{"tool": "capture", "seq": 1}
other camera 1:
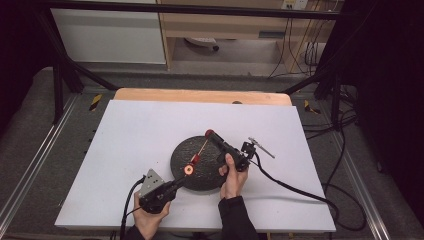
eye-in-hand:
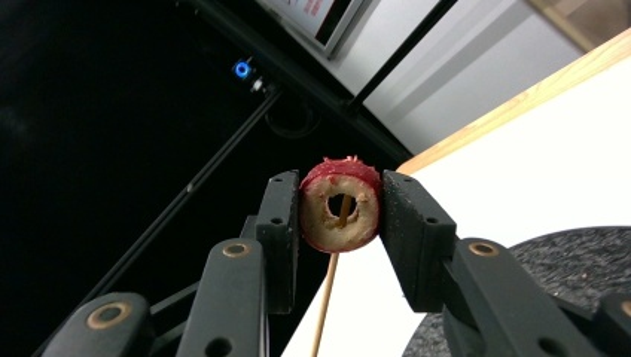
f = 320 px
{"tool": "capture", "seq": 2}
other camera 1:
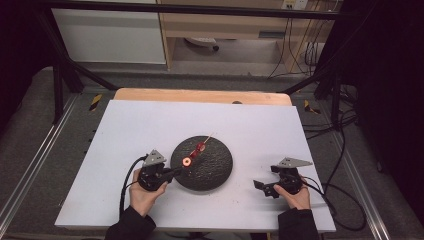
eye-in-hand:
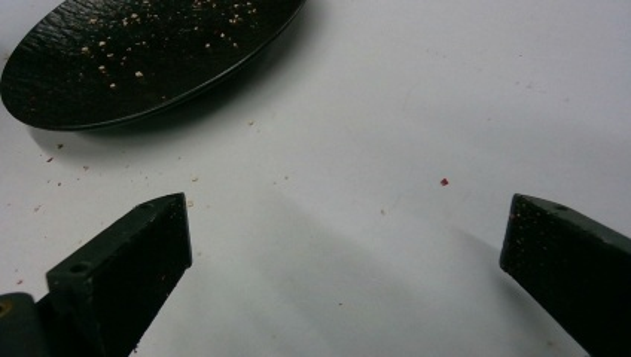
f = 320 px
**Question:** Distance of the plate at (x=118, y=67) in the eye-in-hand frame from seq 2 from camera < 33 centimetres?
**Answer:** Yes

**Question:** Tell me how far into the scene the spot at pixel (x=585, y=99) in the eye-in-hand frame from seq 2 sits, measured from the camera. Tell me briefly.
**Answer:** Roughly 13.1 centimetres.

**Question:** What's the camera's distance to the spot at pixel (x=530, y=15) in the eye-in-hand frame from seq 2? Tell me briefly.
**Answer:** Looks like 16.6 centimetres.

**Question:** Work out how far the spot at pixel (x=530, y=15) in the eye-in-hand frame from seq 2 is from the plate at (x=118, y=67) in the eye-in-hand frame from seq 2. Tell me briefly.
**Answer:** approx 24.0 centimetres

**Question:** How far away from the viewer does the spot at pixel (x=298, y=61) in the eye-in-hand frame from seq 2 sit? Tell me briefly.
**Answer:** 18.5 centimetres, roughly.

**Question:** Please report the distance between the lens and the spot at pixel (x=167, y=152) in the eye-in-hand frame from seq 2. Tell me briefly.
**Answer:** Close to 16.6 centimetres.

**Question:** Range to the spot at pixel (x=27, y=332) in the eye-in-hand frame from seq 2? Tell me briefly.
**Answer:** Around 4.6 centimetres.

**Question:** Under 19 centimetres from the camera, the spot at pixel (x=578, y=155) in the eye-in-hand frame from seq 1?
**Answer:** No

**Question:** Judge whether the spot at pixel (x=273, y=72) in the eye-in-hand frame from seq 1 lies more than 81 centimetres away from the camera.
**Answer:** Yes

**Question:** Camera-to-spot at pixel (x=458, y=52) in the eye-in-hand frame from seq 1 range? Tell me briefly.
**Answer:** 134.9 centimetres, roughly.

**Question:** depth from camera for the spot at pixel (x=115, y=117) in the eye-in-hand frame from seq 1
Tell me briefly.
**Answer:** The depth is 121.7 centimetres.

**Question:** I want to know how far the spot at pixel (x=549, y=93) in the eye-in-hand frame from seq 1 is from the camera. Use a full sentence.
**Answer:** The spot at pixel (x=549, y=93) in the eye-in-hand frame from seq 1 sits about 35.1 centimetres away.

